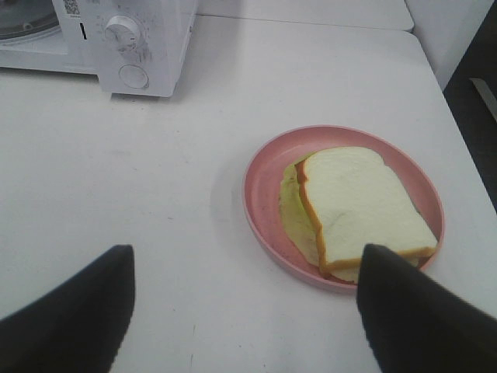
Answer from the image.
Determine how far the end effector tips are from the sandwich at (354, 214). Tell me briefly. My estimate: 27 cm.
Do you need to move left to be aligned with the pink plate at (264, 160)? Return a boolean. false
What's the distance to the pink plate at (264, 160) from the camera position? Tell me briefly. Approximately 45 cm.
